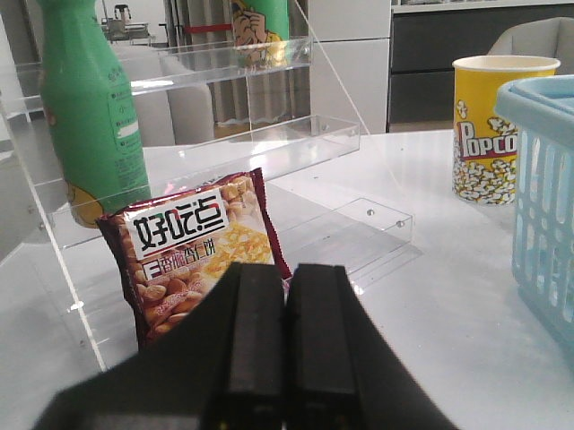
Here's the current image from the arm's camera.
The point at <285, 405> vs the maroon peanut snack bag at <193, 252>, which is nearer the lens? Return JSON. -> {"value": "point at <285, 405>"}
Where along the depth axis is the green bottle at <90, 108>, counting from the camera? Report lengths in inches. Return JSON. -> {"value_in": 13.2}
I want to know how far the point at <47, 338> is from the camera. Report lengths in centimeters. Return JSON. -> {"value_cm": 39.0}
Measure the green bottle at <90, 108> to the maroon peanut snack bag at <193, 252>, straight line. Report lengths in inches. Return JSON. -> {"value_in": 5.4}
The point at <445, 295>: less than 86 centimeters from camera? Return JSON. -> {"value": true}
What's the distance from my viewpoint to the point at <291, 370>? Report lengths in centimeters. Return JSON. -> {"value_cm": 7.5}
